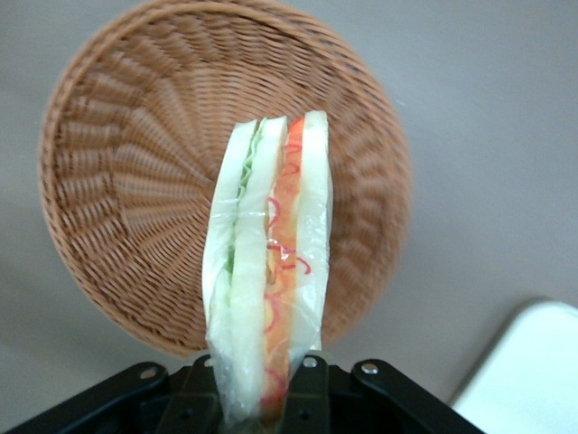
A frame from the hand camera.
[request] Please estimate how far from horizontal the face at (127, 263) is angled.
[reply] Around 57 deg.
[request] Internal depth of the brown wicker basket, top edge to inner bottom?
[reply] Around 2.0 inches.
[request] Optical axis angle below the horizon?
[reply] Around 75 deg.
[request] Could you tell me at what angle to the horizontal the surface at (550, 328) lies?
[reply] Around 1 deg.
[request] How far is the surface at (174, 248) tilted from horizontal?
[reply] Around 5 deg.
